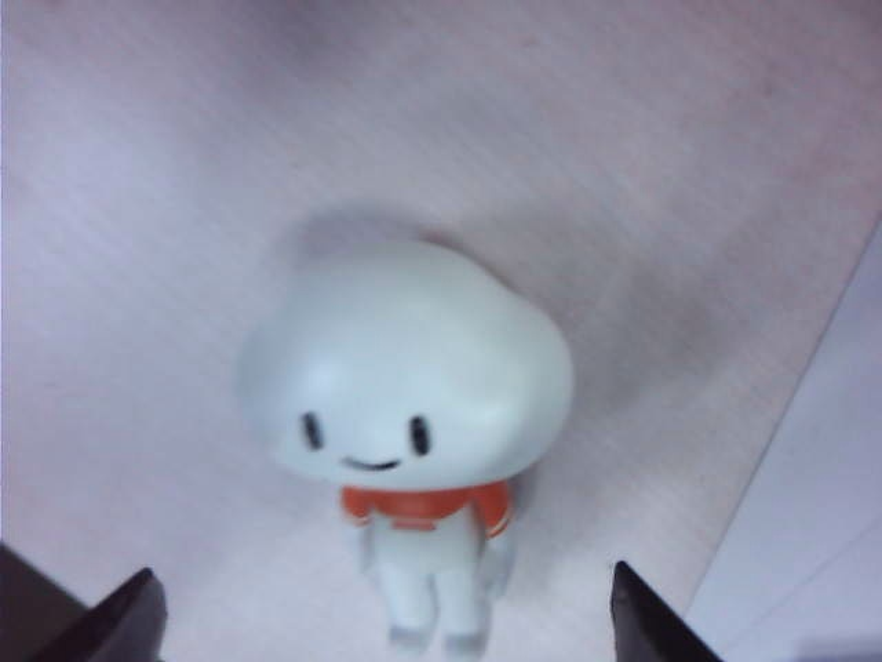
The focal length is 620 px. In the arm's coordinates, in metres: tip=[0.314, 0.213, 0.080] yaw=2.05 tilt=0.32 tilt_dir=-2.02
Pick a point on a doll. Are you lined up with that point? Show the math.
Doll: pixel (405, 373)
Where the gripper would land: (425, 498)
Error right in the image ≈ 0.001 m
Error up in the image ≈ 0.030 m
Image right, in the arm's axes = (cos(yaw), sin(yaw)) = (cos(2.05), sin(2.05)) = (-0.461, 0.887)
Image up, in the arm's axes = (-sin(yaw), cos(yaw)) = (-0.887, -0.461)
Move = error right × image right + error up × image up = 0.001 × (-0.461, 0.887) + 0.030 × (-0.887, -0.461) = (-0.027, -0.013) m
New position = tip + move = (0.314, 0.213) + (-0.027, -0.013) = (0.287, 0.200) m
Length of the move = √((-0.027)² + (-0.013)²) = 0.030 m
Lined up (within 0.02 m)? 0.030 ≥ 0.02, so no
